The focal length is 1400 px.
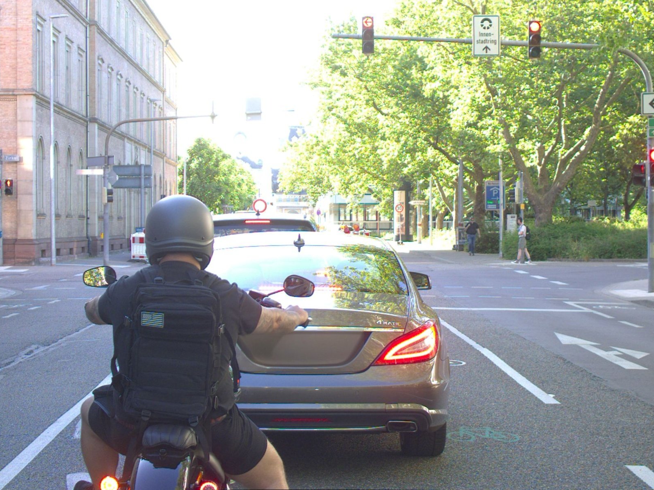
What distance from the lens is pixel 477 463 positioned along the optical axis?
8952 mm

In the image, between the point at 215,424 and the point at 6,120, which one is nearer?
the point at 215,424

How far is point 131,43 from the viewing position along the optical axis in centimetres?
6776

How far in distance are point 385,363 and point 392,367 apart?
1.9 inches

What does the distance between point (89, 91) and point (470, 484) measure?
5137 cm

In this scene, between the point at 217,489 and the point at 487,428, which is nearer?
the point at 217,489

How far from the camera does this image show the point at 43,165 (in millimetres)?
48164

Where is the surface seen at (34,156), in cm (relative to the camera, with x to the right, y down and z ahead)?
(-1006, -303, 4800)

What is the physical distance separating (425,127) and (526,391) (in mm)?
60599

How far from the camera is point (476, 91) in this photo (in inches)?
2288

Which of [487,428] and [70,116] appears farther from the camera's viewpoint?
[70,116]

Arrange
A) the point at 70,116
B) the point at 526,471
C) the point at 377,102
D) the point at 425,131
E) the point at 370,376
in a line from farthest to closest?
the point at 377,102
the point at 425,131
the point at 70,116
the point at 526,471
the point at 370,376

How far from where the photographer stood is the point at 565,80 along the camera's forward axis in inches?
1975

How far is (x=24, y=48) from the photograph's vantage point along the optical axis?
48152 mm

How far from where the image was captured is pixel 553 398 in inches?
480

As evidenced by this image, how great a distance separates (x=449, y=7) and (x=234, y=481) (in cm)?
4887

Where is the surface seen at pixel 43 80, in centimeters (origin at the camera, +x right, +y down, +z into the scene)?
(-978, -564, 4812)

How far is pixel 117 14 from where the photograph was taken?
63.9m

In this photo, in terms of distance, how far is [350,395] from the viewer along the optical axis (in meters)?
7.86

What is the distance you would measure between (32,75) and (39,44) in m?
1.08

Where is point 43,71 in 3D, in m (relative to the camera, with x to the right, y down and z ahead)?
(-9.75, -5.95, 48.11)

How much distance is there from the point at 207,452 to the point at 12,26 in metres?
45.2

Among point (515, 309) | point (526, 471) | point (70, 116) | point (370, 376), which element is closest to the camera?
point (370, 376)
